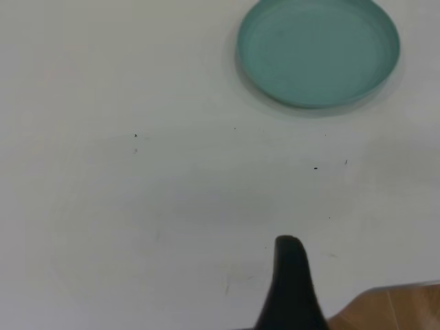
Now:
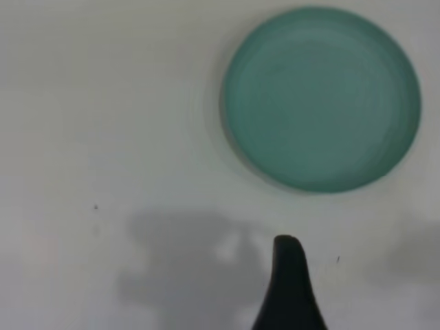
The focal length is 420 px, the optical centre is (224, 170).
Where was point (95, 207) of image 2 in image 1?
[136, 134]
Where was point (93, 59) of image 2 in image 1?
[136, 37]
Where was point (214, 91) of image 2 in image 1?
[231, 50]
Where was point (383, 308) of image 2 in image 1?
[397, 201]
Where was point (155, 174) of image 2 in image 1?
[184, 109]
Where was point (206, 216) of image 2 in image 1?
[229, 137]
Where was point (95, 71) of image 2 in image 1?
[138, 44]
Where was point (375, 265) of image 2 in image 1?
[384, 166]
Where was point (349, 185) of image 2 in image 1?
[350, 101]
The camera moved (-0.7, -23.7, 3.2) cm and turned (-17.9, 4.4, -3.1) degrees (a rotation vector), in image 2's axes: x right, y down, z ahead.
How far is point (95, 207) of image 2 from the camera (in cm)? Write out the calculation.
Match in image 1: (136, 134)
Lens distortion: small
With the camera's turn undone = (136, 134) rotated by (17.9, -4.4, 3.1) degrees = (99, -15)
Disparity in y = -15 − 207 = -222 px
Pixels from centre = -15 − 170 = -185 px
Depth = (focal length × move down − pixels from centre × move ahead) / disparity = (420 × (-23.7) − (-185) × 3.2) / (-222) = (-9954 − (-592)) / (-222) = -9362 / (-222) = 42.2 cm
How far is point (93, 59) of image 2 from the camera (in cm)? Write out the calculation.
Match in image 1: (136, 37)
Lens distortion: small
With the camera's turn undone = (136, 37) rotated by (17.9, -4.4, 3.1) degrees = (96, -141)
Disparity in y = -141 − 59 = -200 px
Pixels from centre = -141 − 170 = -311 px
Depth = (focal length × move down − pixels from centre × move ahead) / disparity = (420 × (-23.7) − (-311) × 3.2) / (-200) = (-9954 − (-995.2)) / (-200) = -8958.8 / (-200) = 44.8 cm
